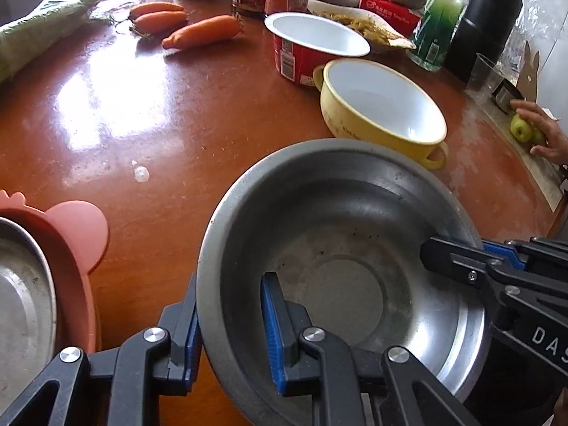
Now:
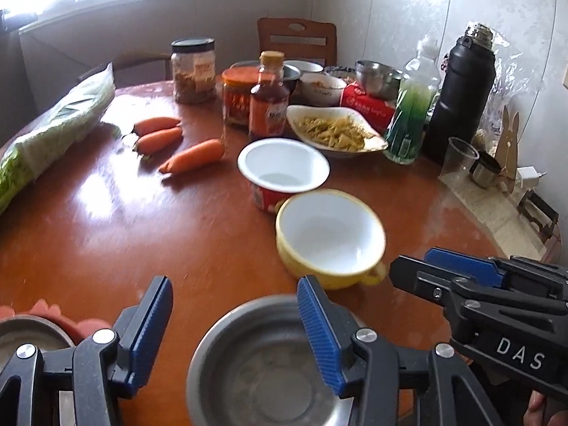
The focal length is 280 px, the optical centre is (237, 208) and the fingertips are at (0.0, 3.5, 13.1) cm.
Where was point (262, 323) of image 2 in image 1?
[312, 181]
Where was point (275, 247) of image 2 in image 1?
[319, 112]
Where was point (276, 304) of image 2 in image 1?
[330, 152]
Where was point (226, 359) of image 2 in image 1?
[263, 238]
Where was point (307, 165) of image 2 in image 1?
[344, 39]
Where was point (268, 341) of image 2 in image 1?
[319, 215]
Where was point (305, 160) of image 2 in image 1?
[341, 34]
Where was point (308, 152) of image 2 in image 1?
[342, 28]
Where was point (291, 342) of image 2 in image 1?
[350, 219]
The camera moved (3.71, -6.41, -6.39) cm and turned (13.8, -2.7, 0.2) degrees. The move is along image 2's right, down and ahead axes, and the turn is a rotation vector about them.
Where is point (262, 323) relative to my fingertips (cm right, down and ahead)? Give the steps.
Same point in image 1: (312, 181)
Lens distortion: small
Corrected for the turn = (312, 181) rotated by (-13.8, 2.7, -0.2) degrees = (327, 249)
Shift in y = 249 - 323 = -74 px
Pixels from centre = 249 - 208 = 41 px
Depth = (focal length · move down - pixels from centre · move ahead) / shift = (280 · (-6.41) - 41 · (-6.39)) / (-74) = (-1794.8 - (-261.99)) / (-74) = -1532.81 / (-74) = 20.7 cm
Right of the camera ≈ 2.0 cm
Down from the camera ≈ 9.0 cm
Offset = (right, down, depth) - fingertips = (2.0, 9.0, 20.7) - (0.0, 3.5, 13.1) = (2.0, 5.5, 7.6) cm
Between the fingers? no
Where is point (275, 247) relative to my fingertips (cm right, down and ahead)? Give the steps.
Same point in image 1: (319, 112)
Lens distortion: small
Corrected for the turn = (319, 112) rotated by (-13.8, 2.7, -0.2) degrees = (329, 182)
Shift in y = 182 - 247 = -65 px
Pixels from centre = 182 - 208 = -26 px
Depth = (focal length · move down - pixels from centre · move ahead) / shift = (280 · (-6.41) - (-26) · (-6.39)) / (-65) = (-1794.8 - 166.14) / (-65) = -1960.94 / (-65) = 30.2 cm
Right of the camera = (x - centre x) · depth / focal length = (275 - 237) · 30.2 / 280 = 4.1 cm
Down from the camera = (y - centre y) · depth / focal length = (247 - 208) · 30.2 / 280 = 4.2 cm
Offset = (right, down, depth) - fingertips = (4.1, 4.2, 30.2) - (0.0, 3.5, 13.1) = (4.1, 0.7, 17.1) cm
Between the fingers? no
